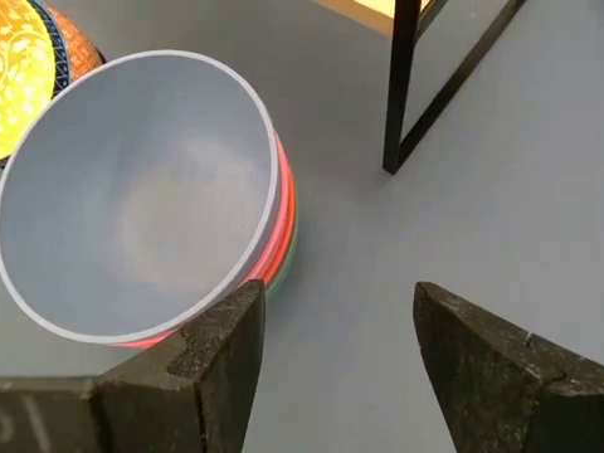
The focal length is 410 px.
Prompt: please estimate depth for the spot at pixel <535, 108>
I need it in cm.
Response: Depth: 30.8cm.

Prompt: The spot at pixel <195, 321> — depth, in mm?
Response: 80mm.

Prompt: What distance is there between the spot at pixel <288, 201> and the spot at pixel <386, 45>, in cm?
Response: Just about 21.5cm.

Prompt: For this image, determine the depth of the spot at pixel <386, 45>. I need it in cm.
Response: About 35.2cm.

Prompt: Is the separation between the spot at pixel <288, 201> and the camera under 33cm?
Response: Yes

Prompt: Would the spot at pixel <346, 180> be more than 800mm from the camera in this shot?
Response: No

